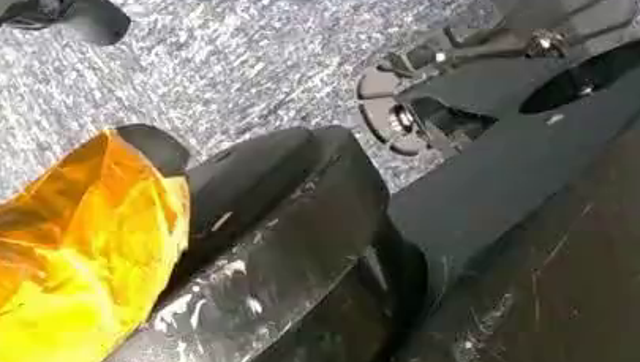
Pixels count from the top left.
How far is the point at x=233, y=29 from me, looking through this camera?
Roughly 45.1 cm from the viewpoint.

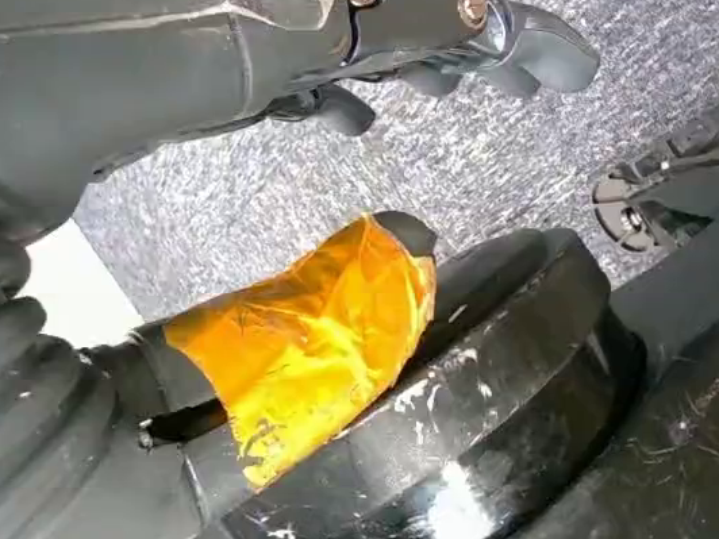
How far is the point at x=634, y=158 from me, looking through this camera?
Roughly 37.3 cm from the viewpoint.

